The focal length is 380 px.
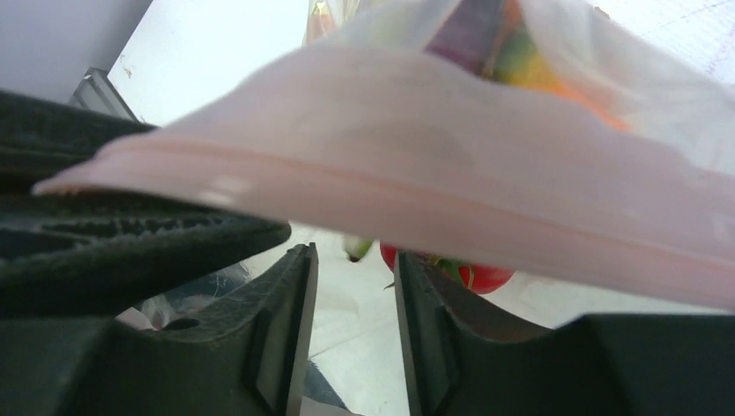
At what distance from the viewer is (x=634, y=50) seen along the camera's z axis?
25.1 centimetres

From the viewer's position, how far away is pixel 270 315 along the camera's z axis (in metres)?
0.079

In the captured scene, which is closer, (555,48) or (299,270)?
(299,270)

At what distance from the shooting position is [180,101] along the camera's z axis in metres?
0.413

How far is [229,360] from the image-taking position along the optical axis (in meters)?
0.052

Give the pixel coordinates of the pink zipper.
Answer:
(486, 221)

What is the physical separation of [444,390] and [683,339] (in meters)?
0.042

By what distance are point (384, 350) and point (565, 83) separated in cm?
24.0

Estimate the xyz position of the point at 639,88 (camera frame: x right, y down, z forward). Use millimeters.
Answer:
(178, -78, 249)

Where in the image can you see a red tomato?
[482,277]

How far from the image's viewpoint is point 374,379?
312 mm

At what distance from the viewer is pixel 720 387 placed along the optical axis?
30mm

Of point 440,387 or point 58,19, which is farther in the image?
point 58,19

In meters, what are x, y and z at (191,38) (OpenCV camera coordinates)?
(-0.191, -0.185, 0.410)

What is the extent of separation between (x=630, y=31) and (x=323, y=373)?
344mm

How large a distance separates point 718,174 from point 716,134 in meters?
0.025

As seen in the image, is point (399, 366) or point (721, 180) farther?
point (399, 366)

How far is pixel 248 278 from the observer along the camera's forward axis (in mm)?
366

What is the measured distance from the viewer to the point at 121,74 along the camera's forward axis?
17.95 inches
